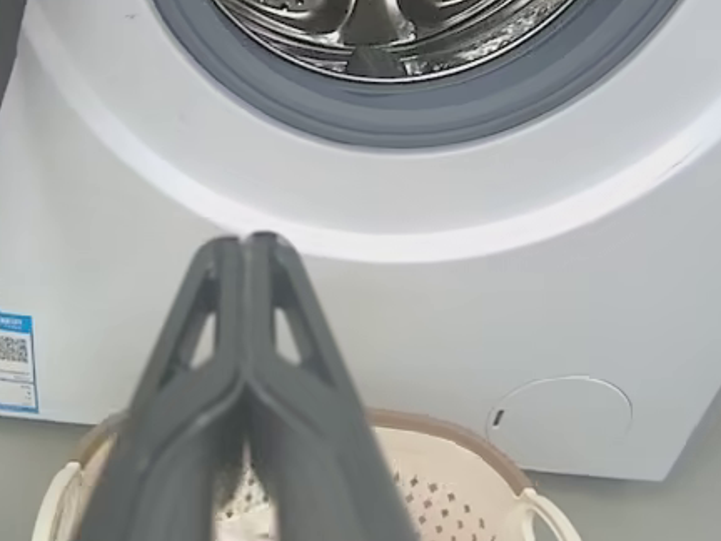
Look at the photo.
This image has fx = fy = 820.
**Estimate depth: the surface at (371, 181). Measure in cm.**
56.2

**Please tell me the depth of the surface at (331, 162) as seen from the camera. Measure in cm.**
55.2

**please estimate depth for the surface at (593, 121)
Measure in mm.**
545

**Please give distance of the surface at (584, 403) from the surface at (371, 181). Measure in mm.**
262

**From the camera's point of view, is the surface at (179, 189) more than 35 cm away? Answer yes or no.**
Yes

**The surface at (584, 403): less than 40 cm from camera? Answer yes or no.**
No

